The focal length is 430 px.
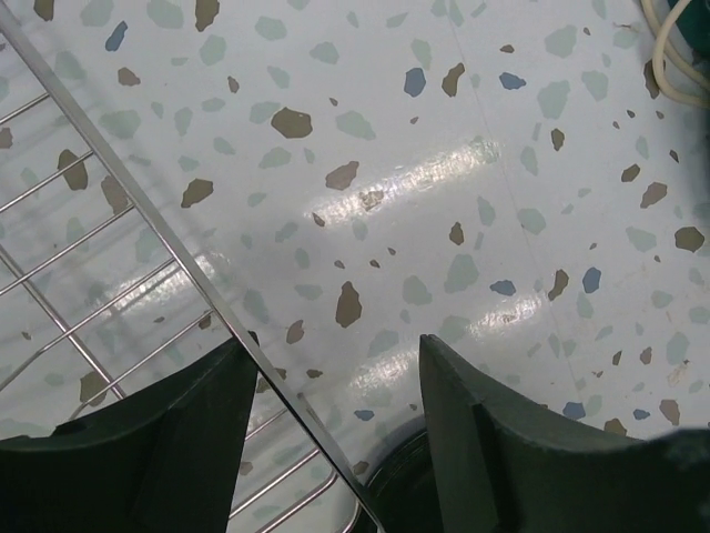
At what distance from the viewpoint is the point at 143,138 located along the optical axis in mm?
220

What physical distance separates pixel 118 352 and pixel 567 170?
27.1cm

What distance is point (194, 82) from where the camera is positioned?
22.1 centimetres

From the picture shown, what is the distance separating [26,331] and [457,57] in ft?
0.890

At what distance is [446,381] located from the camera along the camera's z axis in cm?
10.6

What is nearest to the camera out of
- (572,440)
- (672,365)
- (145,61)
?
(572,440)

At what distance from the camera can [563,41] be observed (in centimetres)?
24.8

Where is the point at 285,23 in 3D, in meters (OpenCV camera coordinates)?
(-0.040, -0.129, 0.225)

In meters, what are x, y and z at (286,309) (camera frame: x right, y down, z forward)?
(-0.041, 0.021, 0.237)

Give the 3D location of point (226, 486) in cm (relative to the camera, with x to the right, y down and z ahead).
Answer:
(-3.6, 5.7, 11.3)

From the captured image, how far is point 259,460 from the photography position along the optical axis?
9.47 inches

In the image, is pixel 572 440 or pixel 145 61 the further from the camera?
pixel 145 61

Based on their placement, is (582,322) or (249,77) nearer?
(249,77)

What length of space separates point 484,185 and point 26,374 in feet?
0.869

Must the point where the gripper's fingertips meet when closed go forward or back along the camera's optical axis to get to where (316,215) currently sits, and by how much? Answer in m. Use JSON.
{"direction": "forward", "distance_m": 0.087}

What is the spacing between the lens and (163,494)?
0.076 metres

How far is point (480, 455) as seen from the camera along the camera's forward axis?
77mm

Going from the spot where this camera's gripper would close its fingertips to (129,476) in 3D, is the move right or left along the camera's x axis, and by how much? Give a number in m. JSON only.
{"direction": "left", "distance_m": 0.027}

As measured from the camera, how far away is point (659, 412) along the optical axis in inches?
10.84

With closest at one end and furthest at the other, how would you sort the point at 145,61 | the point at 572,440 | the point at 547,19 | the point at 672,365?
the point at 572,440
the point at 145,61
the point at 547,19
the point at 672,365

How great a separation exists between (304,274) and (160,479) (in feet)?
0.543

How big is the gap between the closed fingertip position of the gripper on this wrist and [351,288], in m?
0.094

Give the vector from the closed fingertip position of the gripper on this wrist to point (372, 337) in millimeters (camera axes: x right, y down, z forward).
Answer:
(14, 13, 96)

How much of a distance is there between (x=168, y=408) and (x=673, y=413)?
1.035 feet

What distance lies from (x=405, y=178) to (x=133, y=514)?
8.05 inches

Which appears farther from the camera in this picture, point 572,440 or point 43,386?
point 43,386

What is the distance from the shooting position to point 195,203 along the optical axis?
0.226 m
